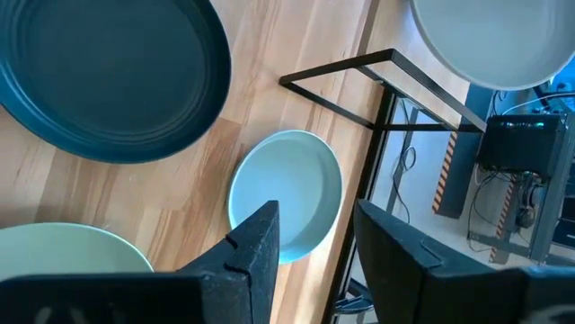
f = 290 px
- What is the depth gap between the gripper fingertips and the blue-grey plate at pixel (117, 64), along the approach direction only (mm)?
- Along the gripper's pointing direction, the blue-grey plate at pixel (117, 64) lies ahead of the fingertips by 196 millimeters.
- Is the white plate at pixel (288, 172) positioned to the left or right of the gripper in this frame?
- For alignment with the white plate at pixel (288, 172), the direction of travel is left.
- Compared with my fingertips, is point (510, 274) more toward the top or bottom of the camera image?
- Point (510, 274) is nearer the bottom of the camera image than the fingertips.
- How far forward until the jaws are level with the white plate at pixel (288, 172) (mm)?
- Depth-wise, along the approach, the white plate at pixel (288, 172) lies in front of the fingers by 290 millimeters.
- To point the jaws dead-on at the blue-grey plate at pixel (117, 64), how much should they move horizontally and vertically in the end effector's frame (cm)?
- The alignment correction needed for the blue-grey plate at pixel (117, 64) in gripper coordinates is 17.9 centimeters to the left and 4.6 centimeters up.
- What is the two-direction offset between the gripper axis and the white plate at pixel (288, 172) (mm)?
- The alignment correction needed for the white plate at pixel (288, 172) in the gripper's frame is 17 millimeters to the left and 104 millimeters down.
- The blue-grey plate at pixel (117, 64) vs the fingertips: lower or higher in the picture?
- In the picture, the blue-grey plate at pixel (117, 64) appears higher than the fingertips.
